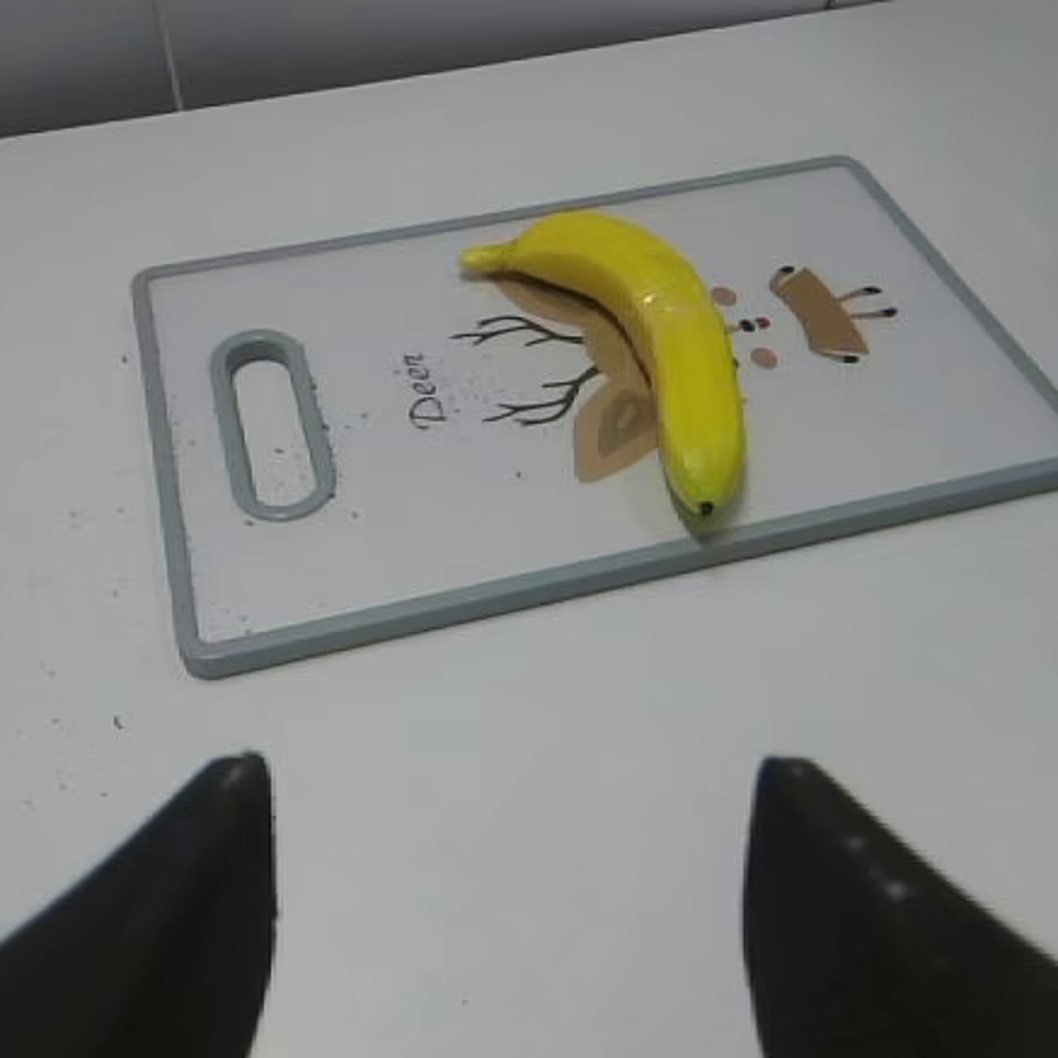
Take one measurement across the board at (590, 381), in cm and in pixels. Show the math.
True size ≈ 36.2 cm
Edges: (158, 479), (971, 295)
Size in the image = sqrt((971 - 158)^2 + (479 - 295)^2) = 834 px
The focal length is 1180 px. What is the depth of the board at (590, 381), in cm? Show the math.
Depth = focal length * true size / size in the image = 1180 * 36.2 / 834 = 51.2 cm
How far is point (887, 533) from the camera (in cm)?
45.6
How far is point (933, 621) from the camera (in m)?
0.430
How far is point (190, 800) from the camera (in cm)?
10.5
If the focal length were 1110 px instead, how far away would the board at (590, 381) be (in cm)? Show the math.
Depth = focal length * true size / size in the image = 1110 * 36.2 / 834 = 48.2 cm
